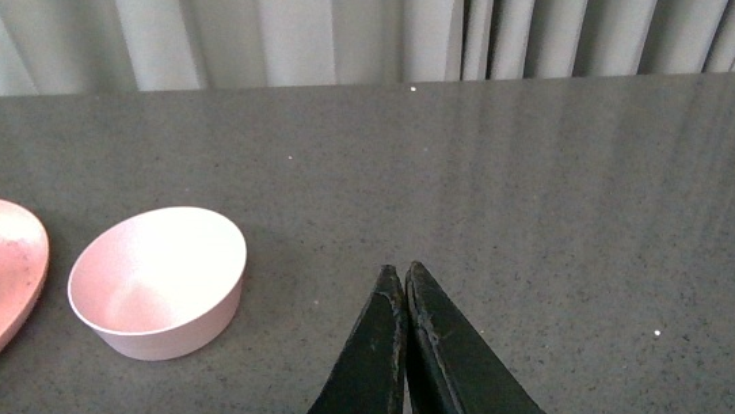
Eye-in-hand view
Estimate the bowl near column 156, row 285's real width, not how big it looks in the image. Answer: ~11.8 cm
